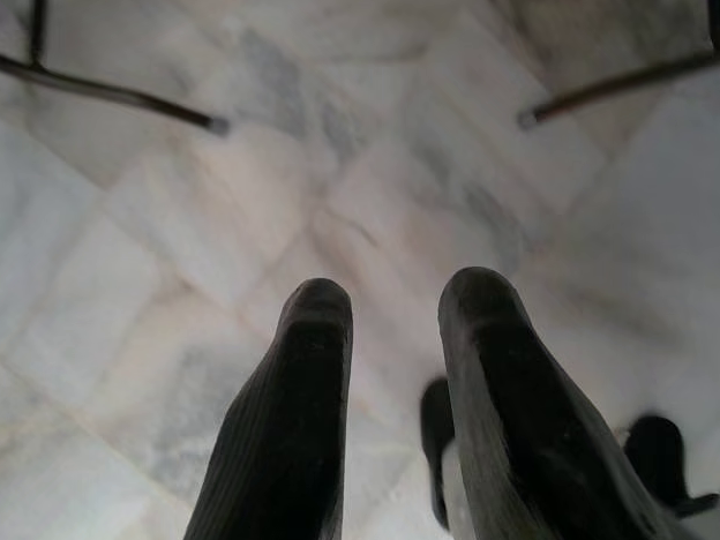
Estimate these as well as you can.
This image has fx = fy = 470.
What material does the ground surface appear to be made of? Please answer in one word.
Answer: Marble
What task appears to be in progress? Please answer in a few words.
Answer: No clear task; gripper held open, empty
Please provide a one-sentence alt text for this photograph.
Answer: Two dark gripper fingers point over a pale tiled floor, with thin metal legs above and dark footwear below.
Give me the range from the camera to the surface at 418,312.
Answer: 62.8 centimetres or so.
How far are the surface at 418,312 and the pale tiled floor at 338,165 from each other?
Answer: Approximately 23.2 centimetres.
